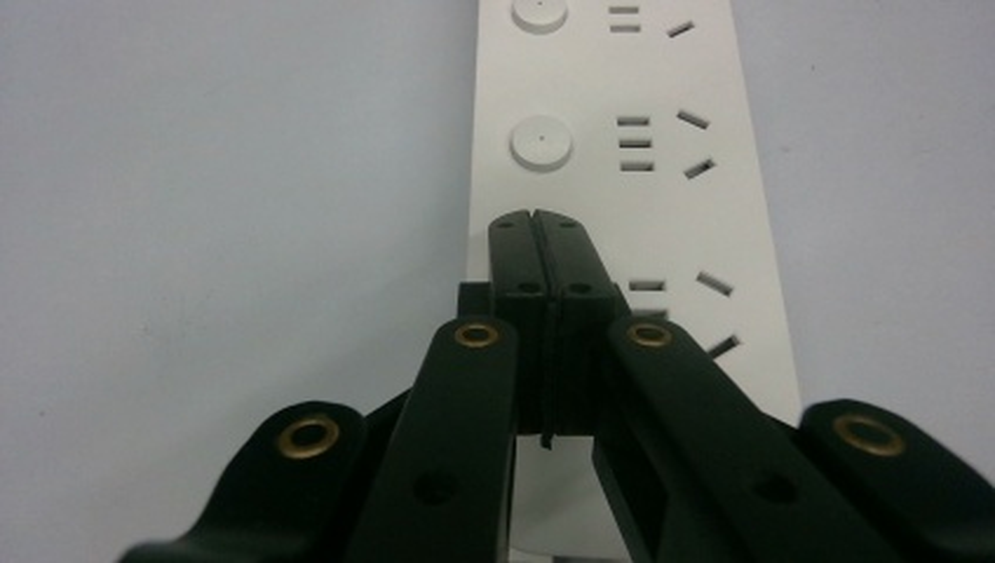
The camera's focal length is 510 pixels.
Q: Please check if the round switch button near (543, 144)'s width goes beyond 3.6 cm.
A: nope
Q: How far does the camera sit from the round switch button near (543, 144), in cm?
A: Approximately 12.5 cm.
